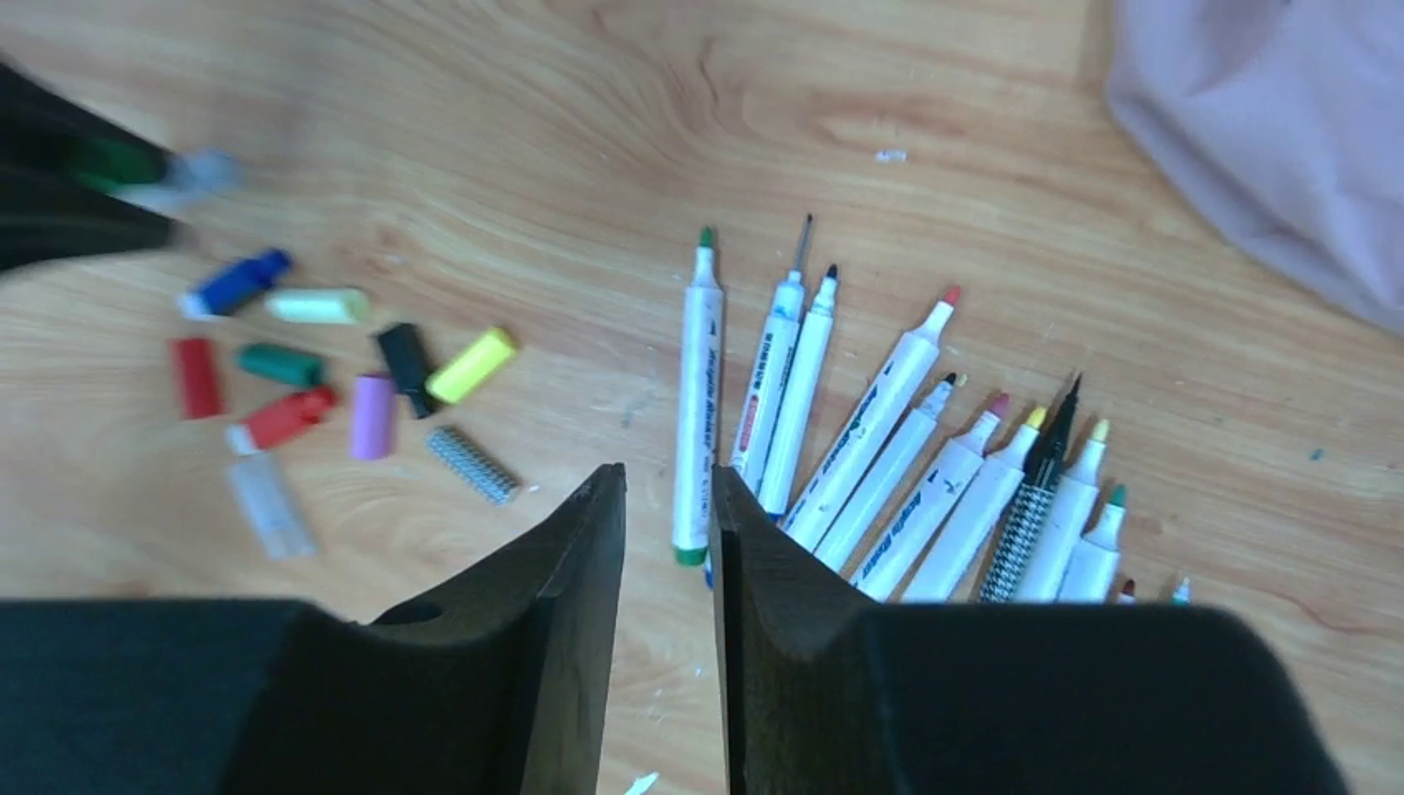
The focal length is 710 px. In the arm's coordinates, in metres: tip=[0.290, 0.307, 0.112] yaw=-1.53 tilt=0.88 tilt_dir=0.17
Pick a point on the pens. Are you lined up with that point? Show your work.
Pens: pixel (873, 418)
Spot straight below the gripper: (722, 452)
Error right in the picture: about 0.050 m
Error up in the picture: about 0.013 m
Picture right, in the arm's axes = (cos(yaw), sin(yaw)) = (cos(-1.53), sin(-1.53)) = (0.041, -0.999)
Picture up, in the arm's axes = (-sin(yaw), cos(yaw)) = (0.999, 0.041)
Move = error right * picture right + error up * picture up = 0.050 * (0.041, -0.999) + 0.013 * (0.999, 0.041) = (0.015, -0.049) m
Target = tip + move = (0.290, 0.307) + (0.015, -0.049) = (0.305, 0.258) m
Distance to move = sqrt(0.015^2 + (-0.049)^2) = 0.051 m
Lined up (within 0.02 m)? 0.051 >= 0.02, so no
